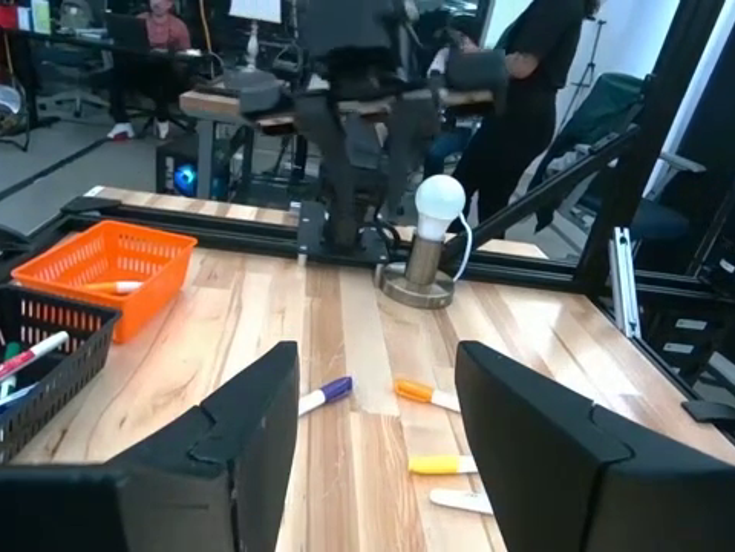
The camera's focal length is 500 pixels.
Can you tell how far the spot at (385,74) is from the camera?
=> Approximately 33.5 cm.
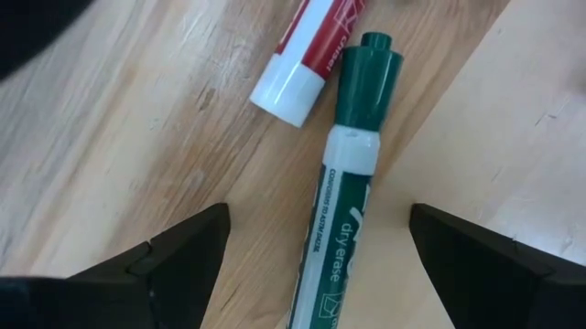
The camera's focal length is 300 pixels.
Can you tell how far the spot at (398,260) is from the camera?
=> Approximately 11.1 cm.
